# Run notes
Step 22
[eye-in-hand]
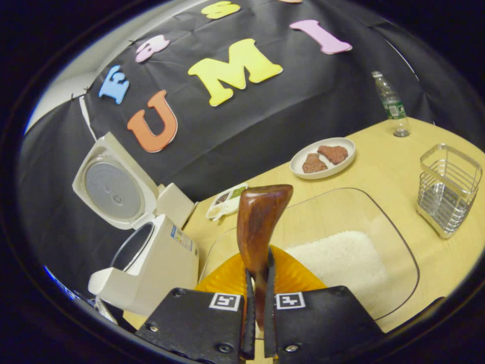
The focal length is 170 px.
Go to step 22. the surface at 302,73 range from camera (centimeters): 48.6
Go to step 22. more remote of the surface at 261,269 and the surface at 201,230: surface at 201,230
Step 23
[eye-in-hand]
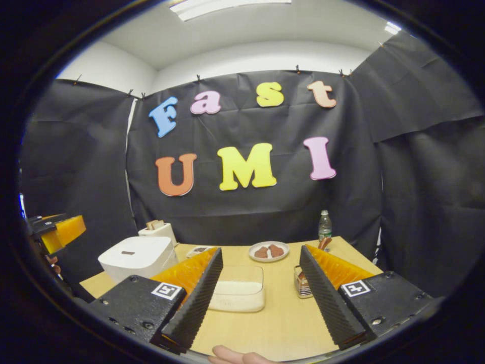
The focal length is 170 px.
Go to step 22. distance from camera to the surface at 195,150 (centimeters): 71.1
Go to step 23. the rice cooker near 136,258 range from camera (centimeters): 32.6
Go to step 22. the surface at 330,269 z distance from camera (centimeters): 17.8
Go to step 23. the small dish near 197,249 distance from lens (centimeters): 80.7
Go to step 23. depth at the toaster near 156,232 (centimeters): 71.3
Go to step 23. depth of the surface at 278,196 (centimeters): 96.3
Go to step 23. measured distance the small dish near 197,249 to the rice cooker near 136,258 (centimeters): 51.8
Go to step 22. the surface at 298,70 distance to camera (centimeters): 48.1
